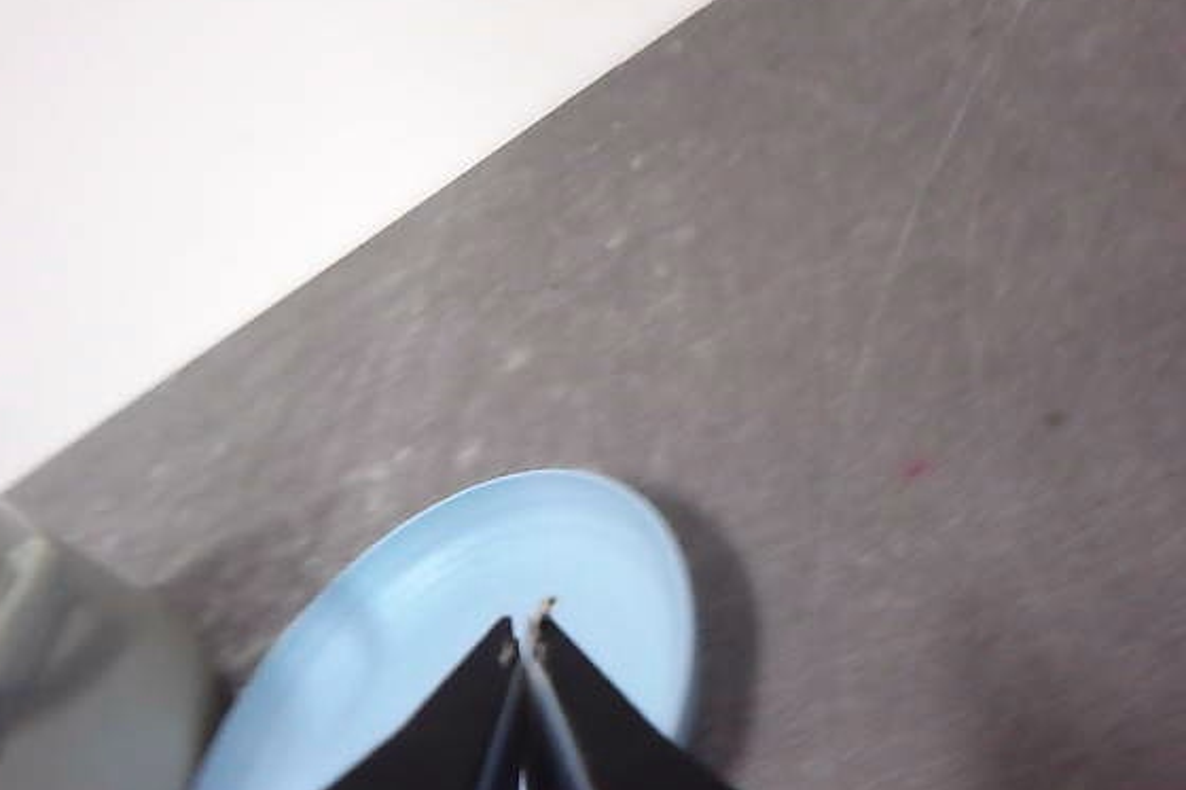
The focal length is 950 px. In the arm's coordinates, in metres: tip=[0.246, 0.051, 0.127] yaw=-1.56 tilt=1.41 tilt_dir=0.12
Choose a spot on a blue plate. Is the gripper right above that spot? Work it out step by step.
Blue plate: pixel (447, 608)
Going straight down, the gripper lands: below the image
Gap right in the image ~ -0.107 m
Gap up in the image ~ 0.174 m
Image right, in the arm's axes = (cos(yaw), sin(yaw)) = (cos(-1.56), sin(-1.56)) = (0.011, -1.000)
Image up, in the arm's axes = (-sin(yaw), cos(yaw)) = (1.000, 0.011)
Move = gap right * image right + gap up * image up = -0.107 * (0.011, -1.000) + 0.174 * (1.000, 0.011) = (0.173, 0.109) m
Goal = tip + move = (0.246, 0.051) + (0.173, 0.109) = (0.419, 0.160) m
Length of the move = sqrt(0.173**2 + 0.109**2) = 0.204 m
Lined up (within 0.02 m)? 0.204 >= 0.02, so no
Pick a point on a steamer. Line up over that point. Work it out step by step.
Steamer: pixel (1, 672)
Going straight down, the gripper lands: below the image
Gap right in the image ~ -0.187 m
Gap up in the image ~ 0.102 m
Image right, in the arm's axes = (cos(yaw), sin(yaw)) = (cos(-1.56), sin(-1.56)) = (0.011, -1.000)
Image up, in the arm's axes = (-sin(yaw), cos(yaw)) = (1.000, 0.011)
Move = gap right * image right + gap up * image up = -0.187 * (0.011, -1.000) + 0.102 * (1.000, 0.011) = (0.100, 0.188) m
Goal = tip + move = (0.246, 0.051) + (0.100, 0.188) = (0.346, 0.239) m
Length of the move = sqrt(0.100**2 + 0.188**2) = 0.213 m
Already lined up (within 0.02 m)? 0.213 >= 0.02, so no
